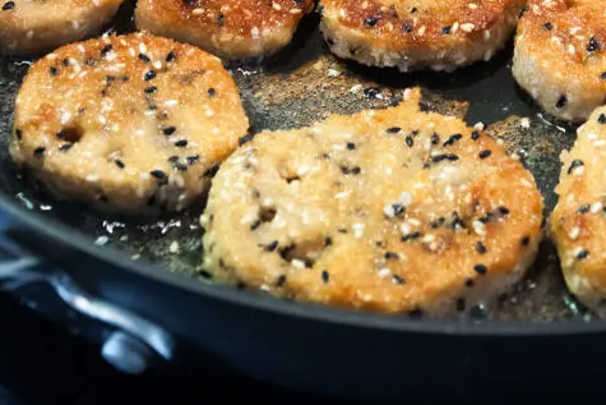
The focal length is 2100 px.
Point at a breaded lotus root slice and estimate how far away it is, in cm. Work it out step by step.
Position in the image: (373, 215)
Edge pixels: (204, 215), (541, 215)
Apparent size = 541 − 204 = 337 px
Physical size ≈ 7.1 cm
Depth = focal length × physical size ÷ apparent size = 2100 × 7.1 ÷ 337 = 44.2 cm
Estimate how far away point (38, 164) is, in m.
0.460
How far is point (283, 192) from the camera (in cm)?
44.9
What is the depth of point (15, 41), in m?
0.492
